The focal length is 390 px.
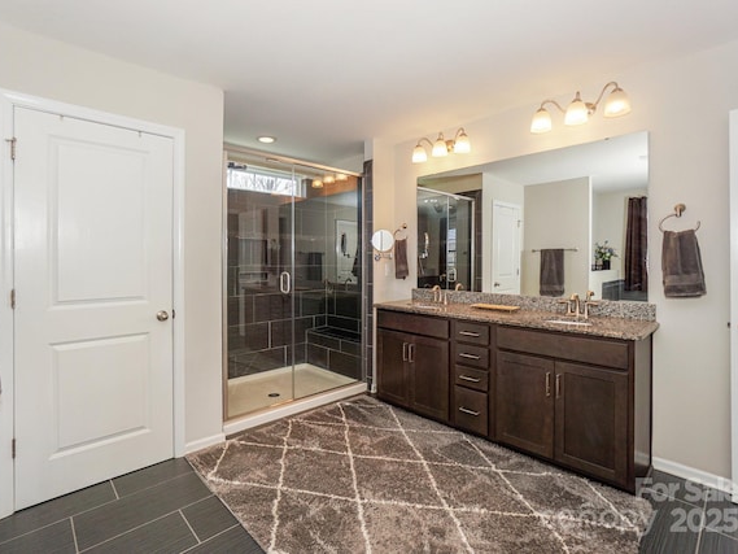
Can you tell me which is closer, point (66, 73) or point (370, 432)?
point (66, 73)

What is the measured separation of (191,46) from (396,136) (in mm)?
1993

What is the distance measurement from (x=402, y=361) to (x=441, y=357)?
40 cm

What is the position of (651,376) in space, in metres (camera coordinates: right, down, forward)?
(1.70, 0.60, 2.42)

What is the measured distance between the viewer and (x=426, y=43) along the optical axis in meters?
2.11

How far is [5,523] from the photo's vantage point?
5.93 ft

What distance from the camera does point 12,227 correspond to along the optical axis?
1876mm

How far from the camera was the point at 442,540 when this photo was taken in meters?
1.74

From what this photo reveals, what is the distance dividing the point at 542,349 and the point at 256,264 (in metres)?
2.34

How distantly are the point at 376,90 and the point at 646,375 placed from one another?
8.00ft

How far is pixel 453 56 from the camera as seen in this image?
224 centimetres

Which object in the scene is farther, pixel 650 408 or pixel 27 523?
pixel 650 408

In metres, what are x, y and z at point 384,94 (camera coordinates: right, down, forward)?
(0.10, -1.28, 2.72)

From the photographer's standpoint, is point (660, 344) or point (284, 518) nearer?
point (284, 518)

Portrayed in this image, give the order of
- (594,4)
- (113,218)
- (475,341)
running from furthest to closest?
(475,341) → (113,218) → (594,4)

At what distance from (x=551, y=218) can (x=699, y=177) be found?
2.74 feet

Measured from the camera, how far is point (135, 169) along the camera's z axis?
2255mm

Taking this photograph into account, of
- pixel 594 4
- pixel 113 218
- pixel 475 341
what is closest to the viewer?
pixel 594 4

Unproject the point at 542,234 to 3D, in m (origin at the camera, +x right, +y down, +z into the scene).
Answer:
(1.27, -0.32, 2.92)

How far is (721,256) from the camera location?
2.18m

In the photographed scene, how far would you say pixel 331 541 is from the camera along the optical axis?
1720 mm

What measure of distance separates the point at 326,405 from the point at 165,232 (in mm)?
1953

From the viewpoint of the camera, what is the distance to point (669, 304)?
2352 millimetres
